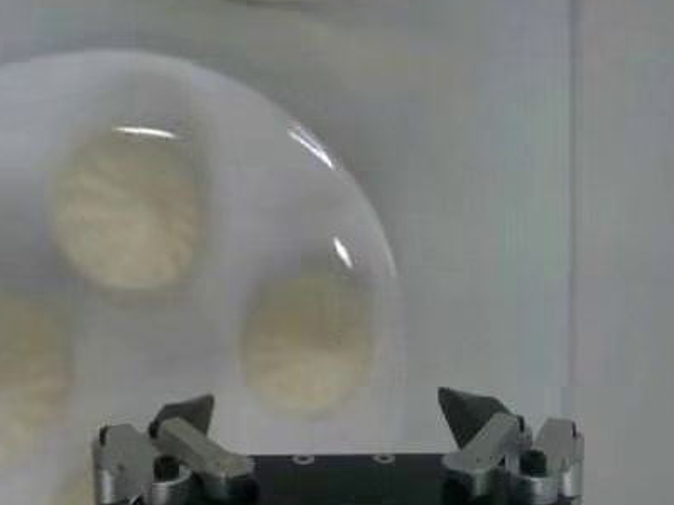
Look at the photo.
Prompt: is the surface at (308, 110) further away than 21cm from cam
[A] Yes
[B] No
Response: [A]

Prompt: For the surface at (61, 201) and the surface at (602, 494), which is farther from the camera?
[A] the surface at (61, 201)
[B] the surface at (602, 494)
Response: [B]

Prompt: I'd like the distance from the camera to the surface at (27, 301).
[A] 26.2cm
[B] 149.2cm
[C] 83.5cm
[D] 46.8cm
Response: [A]

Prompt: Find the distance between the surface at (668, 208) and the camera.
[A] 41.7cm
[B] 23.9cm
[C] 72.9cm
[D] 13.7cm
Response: [A]

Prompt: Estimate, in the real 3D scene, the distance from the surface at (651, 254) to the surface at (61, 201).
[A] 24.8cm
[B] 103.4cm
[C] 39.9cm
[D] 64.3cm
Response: [C]

